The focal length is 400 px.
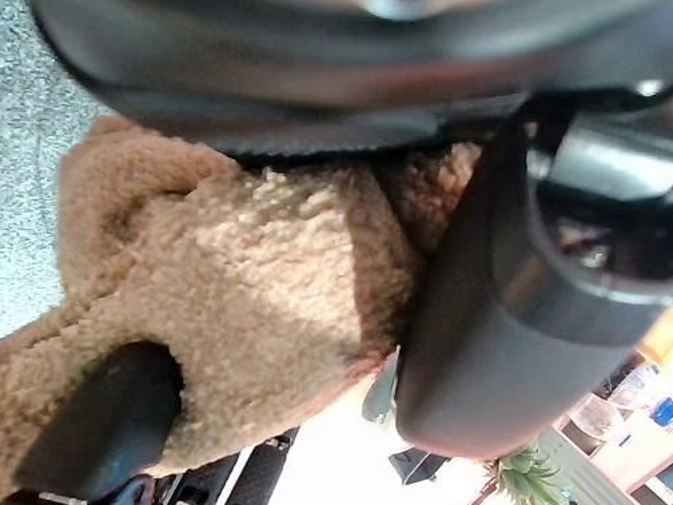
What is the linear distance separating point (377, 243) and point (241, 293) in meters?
0.026

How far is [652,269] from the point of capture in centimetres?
5.4

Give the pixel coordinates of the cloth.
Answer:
(238,278)

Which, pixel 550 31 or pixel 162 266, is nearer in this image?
pixel 550 31

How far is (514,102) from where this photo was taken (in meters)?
0.060

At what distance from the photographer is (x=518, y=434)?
0.077m

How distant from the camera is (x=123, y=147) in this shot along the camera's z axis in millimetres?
92

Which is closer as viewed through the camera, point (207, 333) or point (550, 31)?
point (550, 31)

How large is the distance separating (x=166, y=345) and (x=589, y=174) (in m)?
0.081

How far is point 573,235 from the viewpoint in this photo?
57 mm

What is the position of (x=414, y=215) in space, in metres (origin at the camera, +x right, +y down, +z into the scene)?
(0.015, -0.007, 0.077)

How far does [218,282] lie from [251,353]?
0.015 meters

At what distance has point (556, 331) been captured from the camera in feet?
0.194

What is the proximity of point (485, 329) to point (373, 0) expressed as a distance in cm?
5.0

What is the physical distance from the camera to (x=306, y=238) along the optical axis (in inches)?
2.89

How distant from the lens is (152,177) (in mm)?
86

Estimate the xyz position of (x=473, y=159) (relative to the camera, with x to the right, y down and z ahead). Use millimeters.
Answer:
(25, -17, 73)
